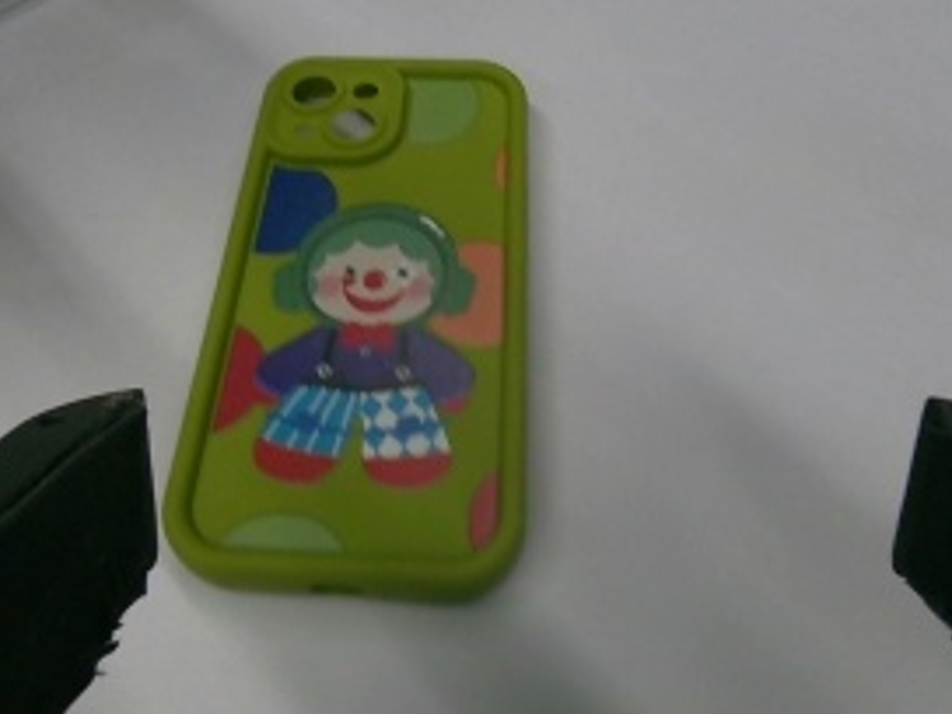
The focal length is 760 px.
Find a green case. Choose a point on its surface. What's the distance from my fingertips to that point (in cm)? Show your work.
Where the fingertips would meet: pixel (509, 401), depth: about 11.2 cm
Green case: pixel (348, 491), depth: about 15.9 cm
Ahead = object depth - fingertip depth = 15.9 - 11.2 = 4.7 cm
Right of the fingertips: about -3.0 cm
Down from the fingertips: about 2.2 cm
Distance = sqrt(ahead^2 + right^2 + down^2) = sqrt(4.7^2 + (-3.0)^2 + 2.2^2) = 6.0 cm
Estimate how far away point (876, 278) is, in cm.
19.5
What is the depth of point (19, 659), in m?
0.063
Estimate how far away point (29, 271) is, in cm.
20.4
